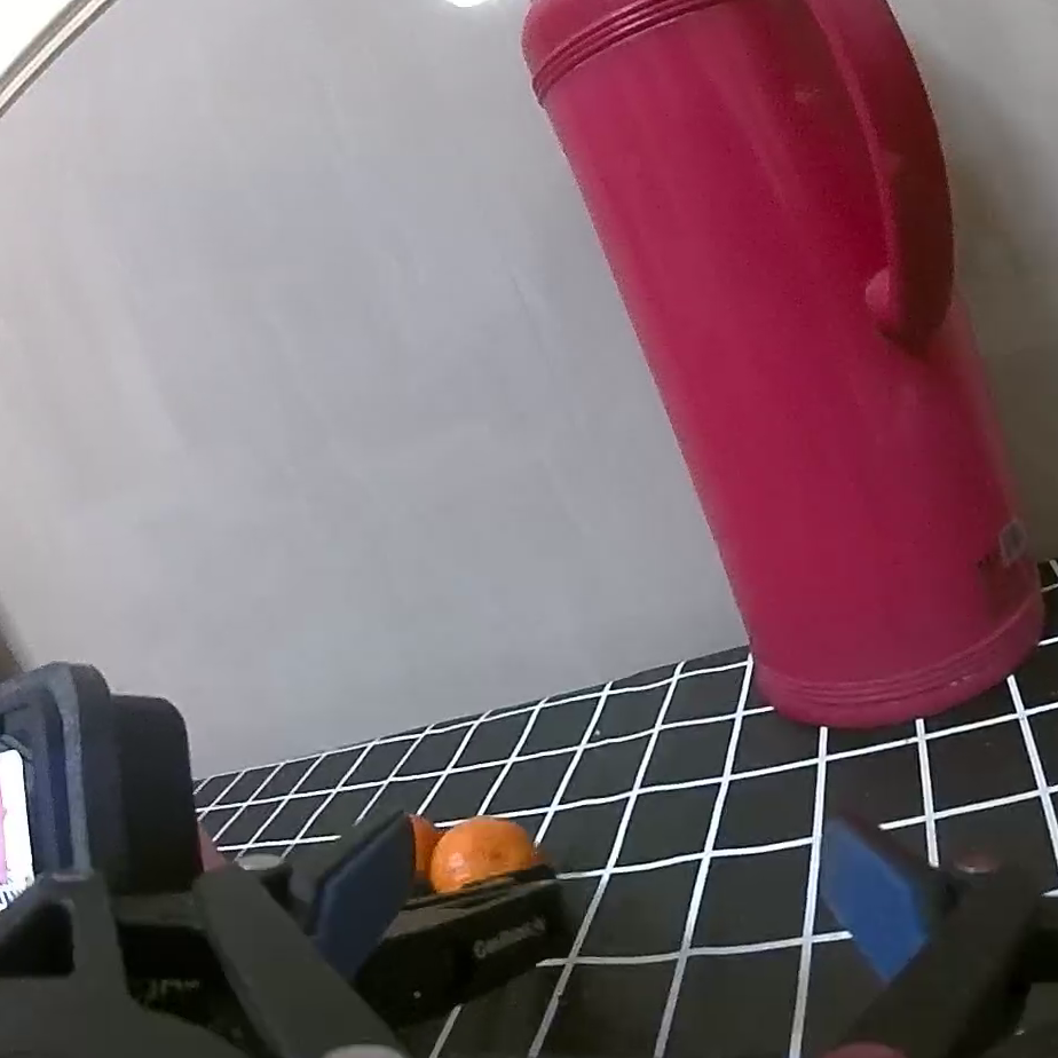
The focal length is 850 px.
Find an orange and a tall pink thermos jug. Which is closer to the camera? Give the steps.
Orange: pixel (480, 849), depth ~ 28.1 cm
Tall pink thermos jug: pixel (728, 84), depth ~ 23.8 cm
Comparison: 23.8 < 28.1
Answer: tall pink thermos jug
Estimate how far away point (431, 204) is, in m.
0.41
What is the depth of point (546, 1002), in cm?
25.1
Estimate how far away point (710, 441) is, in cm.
31.3
